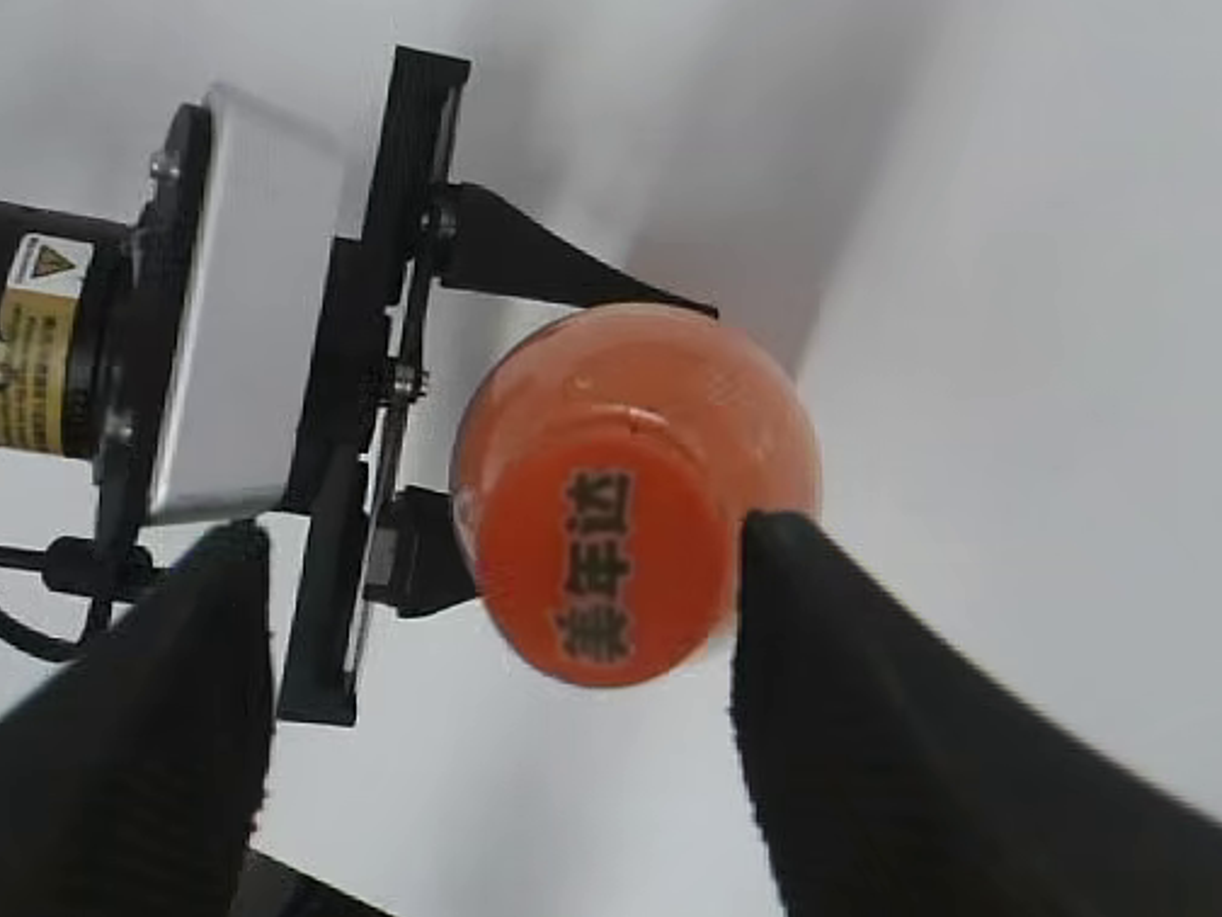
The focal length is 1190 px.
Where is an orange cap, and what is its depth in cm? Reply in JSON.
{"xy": [602, 532], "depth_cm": 13.3}
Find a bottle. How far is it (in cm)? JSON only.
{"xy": [624, 440], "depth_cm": 13.5}
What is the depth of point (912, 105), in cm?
35.3
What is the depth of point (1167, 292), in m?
0.34
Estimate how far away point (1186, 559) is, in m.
0.34
